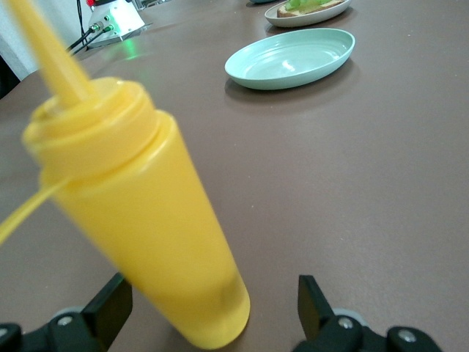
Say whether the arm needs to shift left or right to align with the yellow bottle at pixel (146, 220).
left

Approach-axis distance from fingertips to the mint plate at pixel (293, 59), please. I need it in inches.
~12.9 in

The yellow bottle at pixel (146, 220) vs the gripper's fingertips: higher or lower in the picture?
higher

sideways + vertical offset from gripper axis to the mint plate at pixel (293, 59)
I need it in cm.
right by 10.8 cm, up by 21.7 cm

